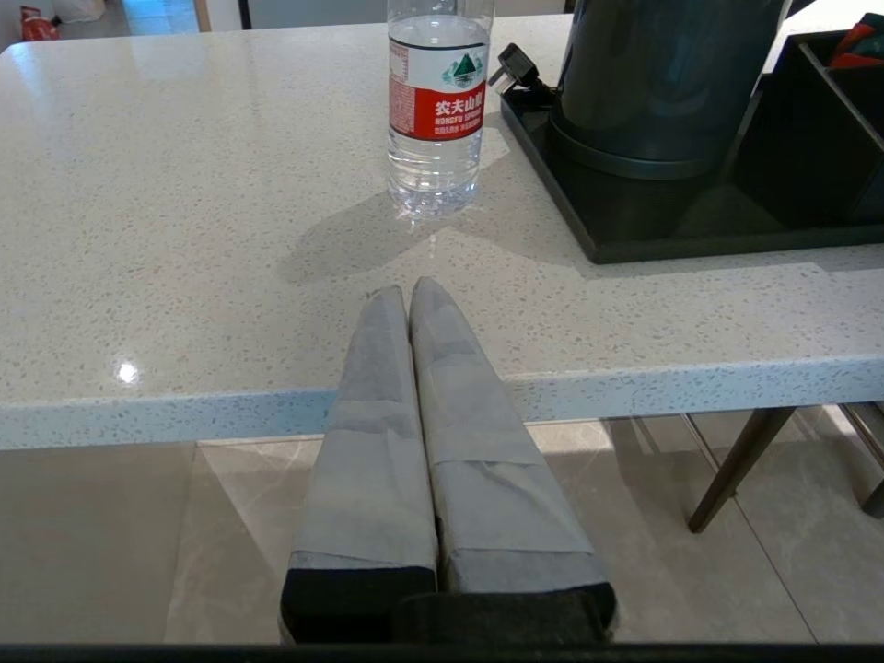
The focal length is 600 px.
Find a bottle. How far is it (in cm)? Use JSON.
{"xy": [438, 29], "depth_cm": 34.8}
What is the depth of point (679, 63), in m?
0.396
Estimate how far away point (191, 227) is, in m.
0.439
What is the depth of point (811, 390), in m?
0.338
